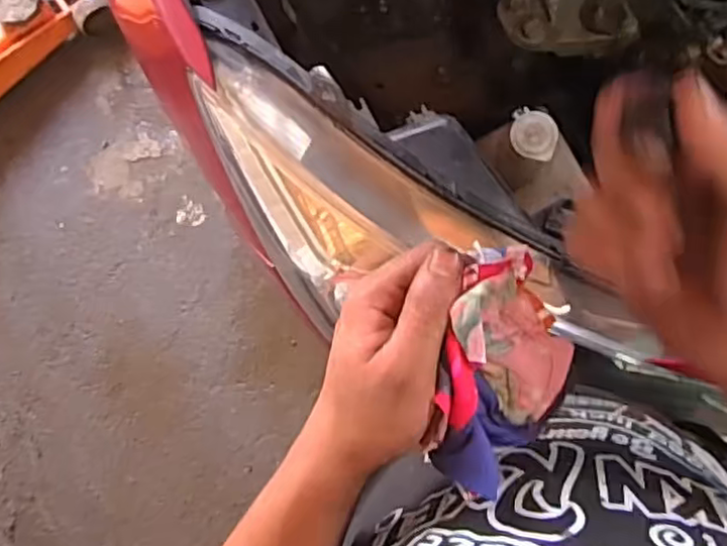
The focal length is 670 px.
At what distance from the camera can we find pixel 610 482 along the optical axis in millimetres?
328

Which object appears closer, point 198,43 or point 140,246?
point 198,43

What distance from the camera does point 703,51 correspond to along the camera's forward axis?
67.4 cm

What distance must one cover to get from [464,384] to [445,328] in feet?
0.09

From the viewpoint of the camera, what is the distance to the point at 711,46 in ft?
2.19

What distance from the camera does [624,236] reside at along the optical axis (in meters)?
0.27

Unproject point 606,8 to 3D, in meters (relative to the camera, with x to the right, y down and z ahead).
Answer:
(0.259, -0.282, 0.705)

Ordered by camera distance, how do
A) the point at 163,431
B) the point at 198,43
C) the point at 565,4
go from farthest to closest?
the point at 163,431 > the point at 565,4 > the point at 198,43

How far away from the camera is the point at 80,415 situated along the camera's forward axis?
57.00 inches

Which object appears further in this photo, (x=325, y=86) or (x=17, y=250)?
(x=17, y=250)

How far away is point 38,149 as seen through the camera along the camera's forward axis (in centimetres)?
154.8

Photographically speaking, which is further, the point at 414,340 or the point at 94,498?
the point at 94,498

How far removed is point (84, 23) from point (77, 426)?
874 millimetres

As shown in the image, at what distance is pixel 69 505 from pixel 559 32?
134.1 centimetres

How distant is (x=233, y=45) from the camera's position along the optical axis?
0.56 meters

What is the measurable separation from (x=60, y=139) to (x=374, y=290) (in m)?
1.46

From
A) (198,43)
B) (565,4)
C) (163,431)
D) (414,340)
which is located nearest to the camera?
(414,340)

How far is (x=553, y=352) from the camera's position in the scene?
1.031 feet

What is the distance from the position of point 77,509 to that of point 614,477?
1382mm

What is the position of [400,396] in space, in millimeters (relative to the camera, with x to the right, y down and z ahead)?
(16, 54, 292)

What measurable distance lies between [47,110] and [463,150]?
1286 millimetres

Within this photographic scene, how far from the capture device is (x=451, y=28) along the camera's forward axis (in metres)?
0.79

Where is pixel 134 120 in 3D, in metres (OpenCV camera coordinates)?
(-0.519, -0.346, 1.525)
